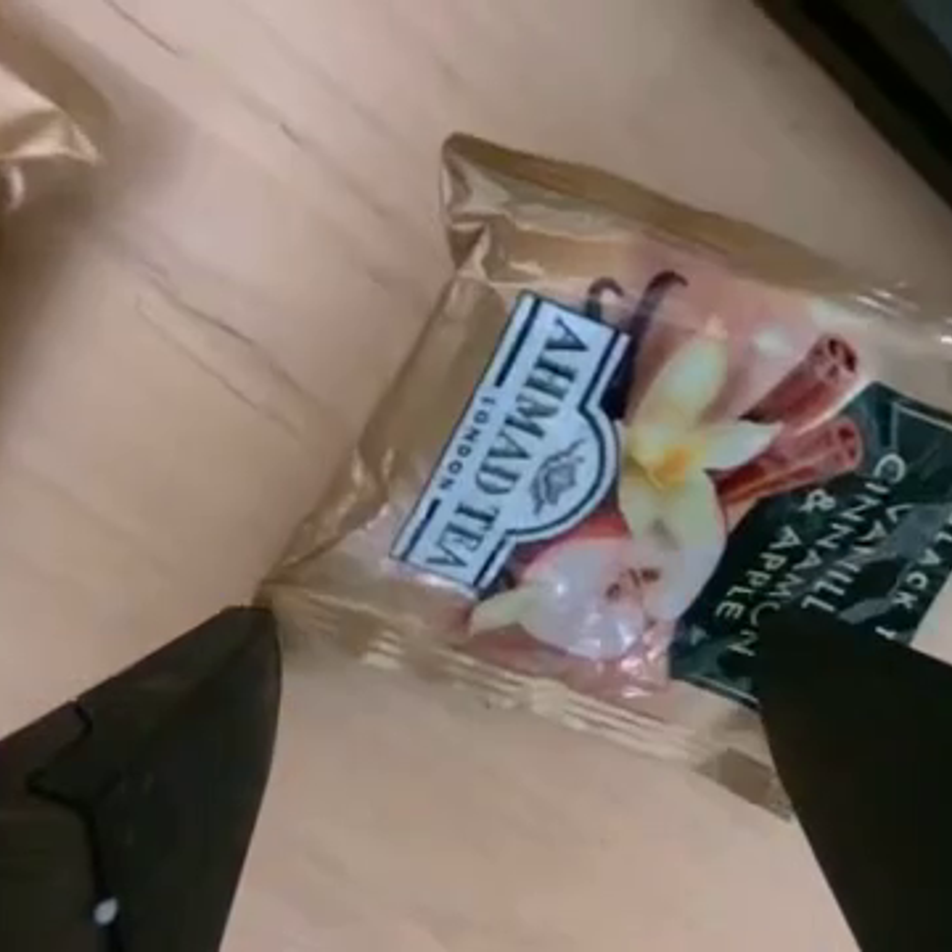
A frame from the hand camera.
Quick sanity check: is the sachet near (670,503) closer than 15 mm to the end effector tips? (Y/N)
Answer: N
